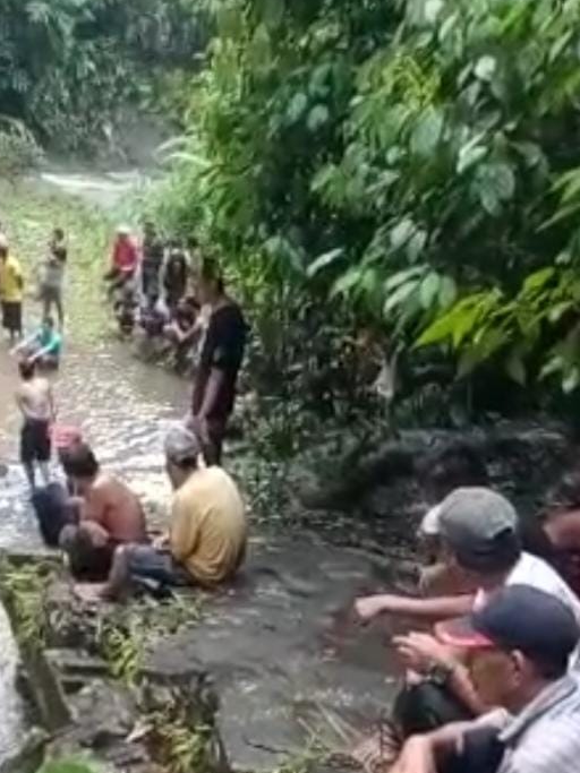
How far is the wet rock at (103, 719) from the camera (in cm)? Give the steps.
Edge pixels: (99, 678), (99, 751)
Actual size ≈ 25.0 cm
Apparent size = 751 − 678 = 73 px
Focal length ≈ 1720 px
Depth = focal length × actual size / apparent size = 1720 × 25.0 / 73 = 589.0 cm
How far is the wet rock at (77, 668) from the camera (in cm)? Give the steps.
Edge pixels: (56, 682), (104, 660)
Actual size ≈ 19.7 cm
Apparent size = √((104 − 56)² + (682 − 660)²) = 53 px
Depth = focal length × actual size / apparent size = 1720 × 19.7 / 53 = 639.3 cm
